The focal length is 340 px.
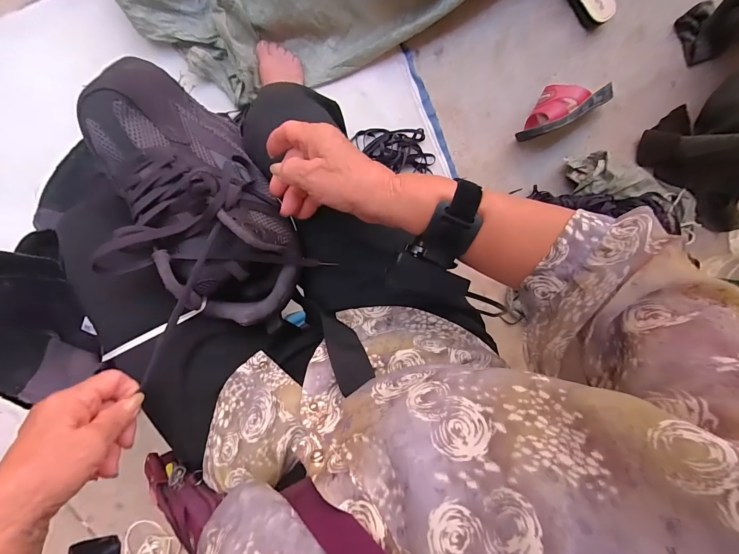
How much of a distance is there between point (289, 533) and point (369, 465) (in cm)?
5.3

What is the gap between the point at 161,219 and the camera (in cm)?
29.6

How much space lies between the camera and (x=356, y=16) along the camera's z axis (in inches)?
27.45

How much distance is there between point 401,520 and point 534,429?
0.082 meters

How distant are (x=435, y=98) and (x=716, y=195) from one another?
2.440 feet

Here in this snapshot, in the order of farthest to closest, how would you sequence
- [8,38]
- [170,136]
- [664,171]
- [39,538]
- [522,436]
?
1. [664,171]
2. [8,38]
3. [170,136]
4. [39,538]
5. [522,436]

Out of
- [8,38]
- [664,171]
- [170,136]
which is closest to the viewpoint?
[170,136]

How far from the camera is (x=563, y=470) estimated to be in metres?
0.157

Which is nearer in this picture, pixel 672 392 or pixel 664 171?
pixel 672 392

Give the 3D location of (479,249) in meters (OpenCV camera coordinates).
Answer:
(0.091, -0.023, 0.278)

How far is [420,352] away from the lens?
0.297 metres

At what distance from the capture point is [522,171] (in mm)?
806

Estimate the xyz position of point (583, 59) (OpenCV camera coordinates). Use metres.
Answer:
(0.503, -0.512, 0.795)

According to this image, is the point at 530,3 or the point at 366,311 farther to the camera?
the point at 530,3

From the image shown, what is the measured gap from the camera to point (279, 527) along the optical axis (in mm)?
185

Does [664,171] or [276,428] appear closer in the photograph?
[276,428]

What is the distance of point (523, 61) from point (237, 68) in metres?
0.637

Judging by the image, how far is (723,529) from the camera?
0.395 ft

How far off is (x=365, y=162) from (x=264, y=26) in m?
0.621

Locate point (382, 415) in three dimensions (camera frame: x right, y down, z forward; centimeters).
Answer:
(0.8, 8.8, 21.5)

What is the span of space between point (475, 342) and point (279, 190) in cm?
24.7

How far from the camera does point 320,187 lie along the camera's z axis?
25.9 cm

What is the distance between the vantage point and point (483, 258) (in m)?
0.278
